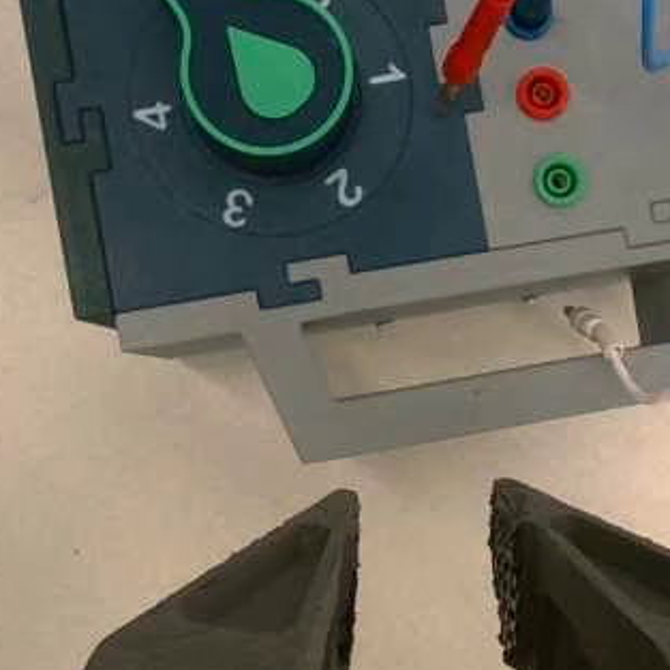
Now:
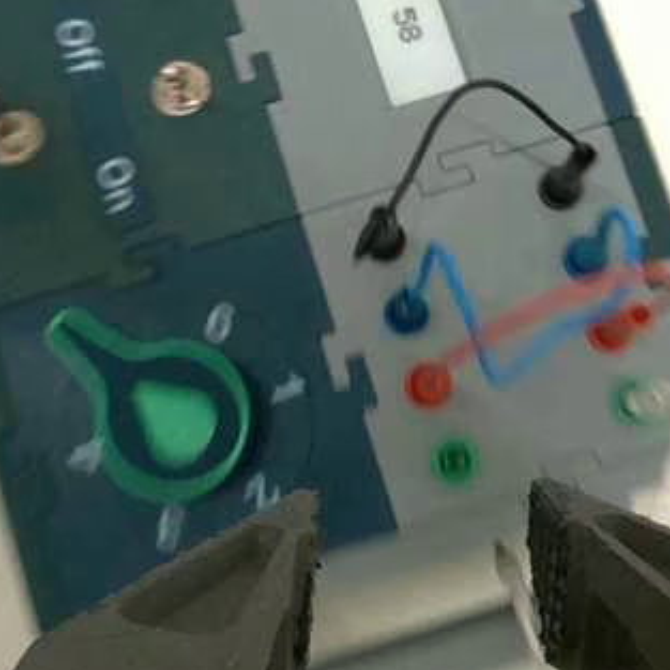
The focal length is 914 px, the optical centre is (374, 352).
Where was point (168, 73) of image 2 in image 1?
out of view
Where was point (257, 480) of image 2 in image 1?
[339, 175]
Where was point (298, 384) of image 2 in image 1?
[398, 76]
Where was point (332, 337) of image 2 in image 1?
[442, 28]
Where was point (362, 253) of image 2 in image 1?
out of view
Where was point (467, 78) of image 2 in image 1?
out of view
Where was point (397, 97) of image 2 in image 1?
out of view
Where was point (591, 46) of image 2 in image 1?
out of view
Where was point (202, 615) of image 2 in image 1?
on the gripper
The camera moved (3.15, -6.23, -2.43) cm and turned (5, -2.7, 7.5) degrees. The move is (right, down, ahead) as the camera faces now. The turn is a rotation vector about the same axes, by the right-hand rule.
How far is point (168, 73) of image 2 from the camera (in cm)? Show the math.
Match in image 1: out of view, so can't triangulate
Depth by eye ≈ 27.6 cm
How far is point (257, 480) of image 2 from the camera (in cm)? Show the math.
Match in image 1: (339, 175)
Lens distortion: small
With the camera's turn undone = (339, 175) rotated by (-5, 2.7, -7.5) degrees = (365, 260)
Disparity in y = 260 - 480 = -220 px
Pixels from centre = 260 - 352 = -92 px
Depth = (focal length × move down - pixels from centre × move ahead) / disparity = (914 × (-6.23) - (-92) × (-2.43)) / (-220) = (-5694.22 - 223.56) / (-220) = -5917.78 / (-220) = 26.9 cm
